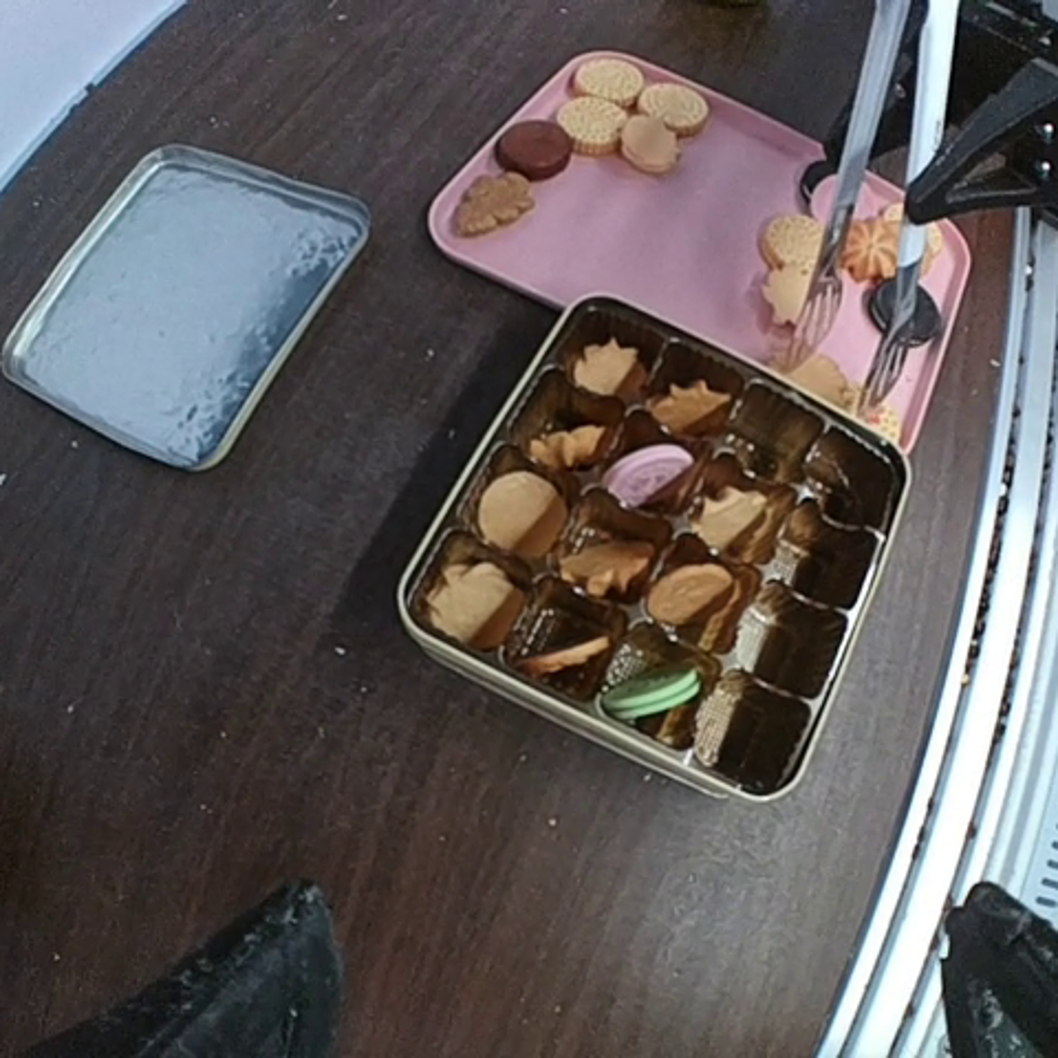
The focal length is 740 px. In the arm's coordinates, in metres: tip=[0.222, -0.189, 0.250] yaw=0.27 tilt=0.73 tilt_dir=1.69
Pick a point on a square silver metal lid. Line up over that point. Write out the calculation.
Square silver metal lid: at (157, 336)
Going straight down, the gripper lands at: (568, 822)
Error right in the picture ≈ -0.246 m
Error up in the picture ≈ 0.239 m
Picture right, in the arm's axes = (cos(yaw), sin(yaw)) = (cos(0.27), sin(0.27)) = (0.964, 0.267)
Picture up, in the arm's axes = (-sin(yaw), cos(yaw)) = (-0.267, 0.964)
Move = error right * picture right + error up * picture up = -0.246 * (0.964, 0.267) + 0.239 * (-0.267, 0.964) = (-0.301, 0.165) m
New position = tip + move = (0.222, -0.189) + (-0.301, 0.165) = (-0.079, -0.024) m
Length of the move = sqrt((-0.301)^2 + 0.165^2) = 0.343 m
Already lined up (within 0.02 m)? 0.343 >= 0.02, so no
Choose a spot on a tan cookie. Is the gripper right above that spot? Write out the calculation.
Tan cookie: at (494, 203)
Going straight down, the gripper lands at: (568, 822)
Error right in the picture ≈ -0.056 m
Error up in the picture ≈ 0.329 m
Picture right, in the arm's axes = (cos(yaw), sin(yaw)) = (cos(0.27), sin(0.27)) = (0.964, 0.267)
Picture up, in the arm's axes = (-sin(yaw), cos(yaw)) = (-0.267, 0.964)
Move = error right * picture right + error up * picture up = -0.056 * (0.964, 0.267) + 0.329 * (-0.267, 0.964) = (-0.142, 0.302) m
New position = tip + move = (0.222, -0.189) + (-0.142, 0.302) = (0.080, 0.113) m
Length of the move = sqrt((-0.142)^2 + 0.302^2) = 0.334 m
Lined up (within 0.02 m)? 0.334 >= 0.02, so no
